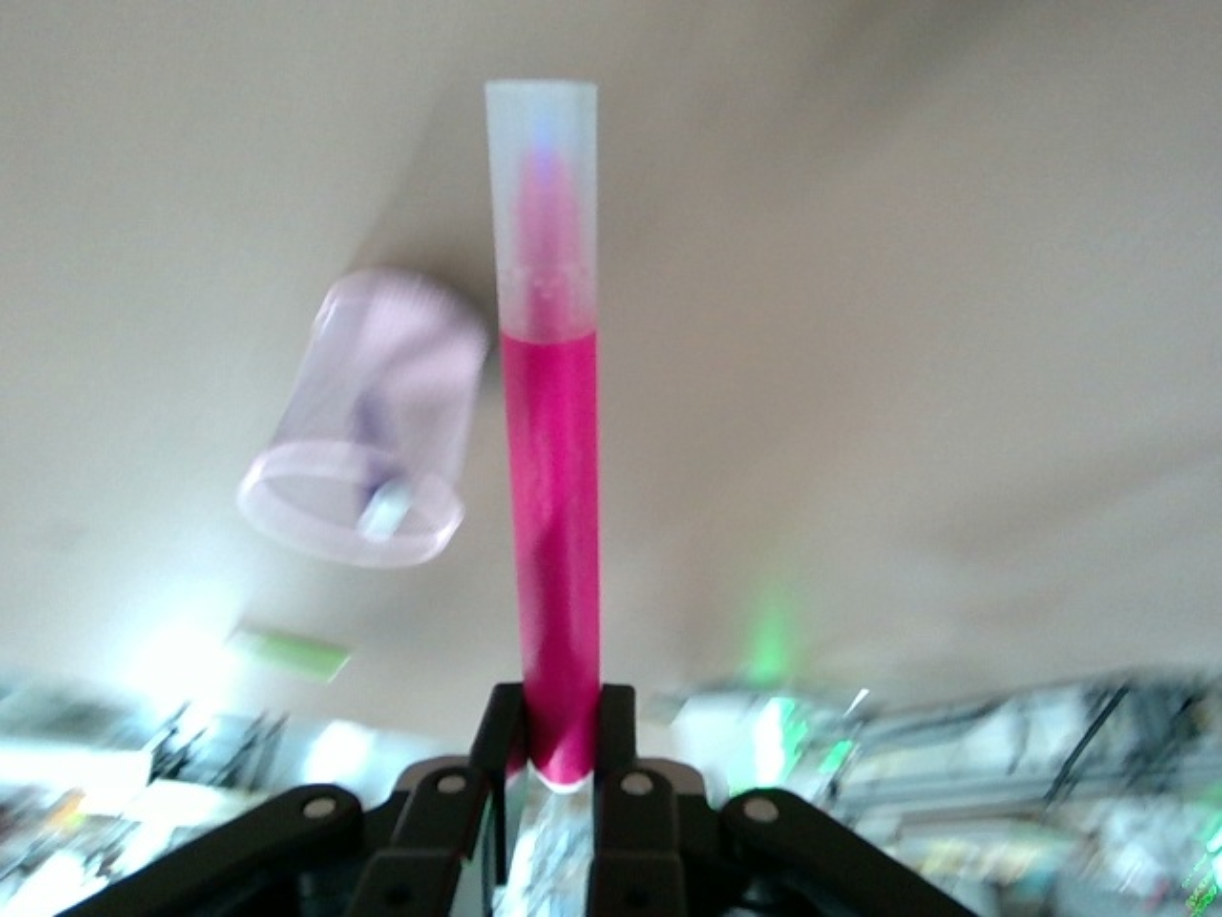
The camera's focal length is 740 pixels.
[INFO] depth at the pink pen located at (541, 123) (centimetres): 9.7
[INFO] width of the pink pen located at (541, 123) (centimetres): 1.4
